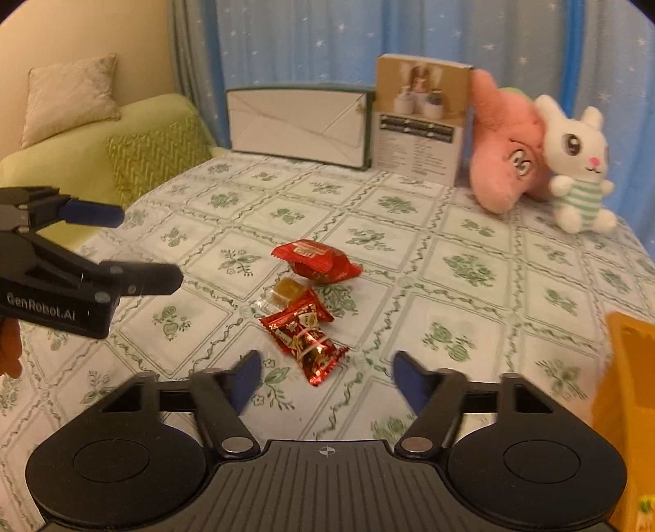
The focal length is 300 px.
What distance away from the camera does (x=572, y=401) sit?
0.159 metres

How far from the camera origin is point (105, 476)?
38 millimetres

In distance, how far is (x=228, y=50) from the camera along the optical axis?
3.032 ft

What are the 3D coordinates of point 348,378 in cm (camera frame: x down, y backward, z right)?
(6.2, -19.4, 1.4)

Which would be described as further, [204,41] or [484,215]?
[204,41]

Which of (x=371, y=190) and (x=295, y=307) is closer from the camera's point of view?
(x=295, y=307)

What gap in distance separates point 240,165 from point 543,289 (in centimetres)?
47.7

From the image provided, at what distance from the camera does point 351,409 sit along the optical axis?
0.583 feet

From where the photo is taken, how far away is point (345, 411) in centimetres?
17.6

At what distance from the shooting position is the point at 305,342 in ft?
0.648

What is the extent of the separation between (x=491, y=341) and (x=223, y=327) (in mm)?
208

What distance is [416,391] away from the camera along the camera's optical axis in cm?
10.3

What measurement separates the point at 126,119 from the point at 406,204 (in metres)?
1.207

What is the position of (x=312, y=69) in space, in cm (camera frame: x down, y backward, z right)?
(-63.9, -75.4, -4.1)

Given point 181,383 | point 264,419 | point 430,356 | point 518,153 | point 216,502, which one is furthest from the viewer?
point 518,153

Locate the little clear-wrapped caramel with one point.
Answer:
(285,289)

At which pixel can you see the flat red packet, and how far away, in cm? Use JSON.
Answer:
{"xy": [317, 262], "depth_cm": 22.7}

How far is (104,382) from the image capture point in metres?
0.183

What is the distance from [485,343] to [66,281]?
25.7cm

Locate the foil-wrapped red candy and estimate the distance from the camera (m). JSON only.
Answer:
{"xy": [304, 335], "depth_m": 0.199}
